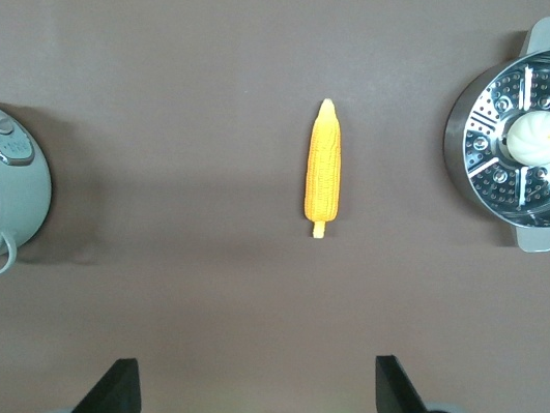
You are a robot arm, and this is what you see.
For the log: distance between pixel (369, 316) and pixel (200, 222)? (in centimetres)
Going straight from pixel (369, 316) to pixel (200, 222) covers 32 centimetres.

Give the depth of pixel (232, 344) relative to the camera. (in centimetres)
Pixel (232, 344) appears at a camera distance of 69 centimetres.

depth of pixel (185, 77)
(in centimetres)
Pixel (185, 77) sits 61 centimetres from the camera.

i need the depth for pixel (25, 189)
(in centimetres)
From the viewpoint of this photo, pixel (25, 189) is 58 centimetres away.

